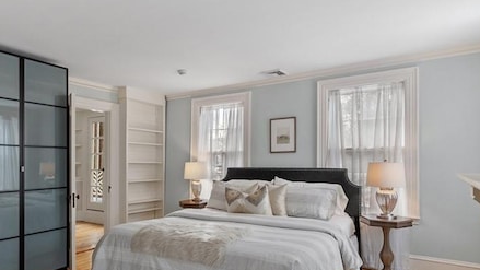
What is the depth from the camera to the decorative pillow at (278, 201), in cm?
365.8
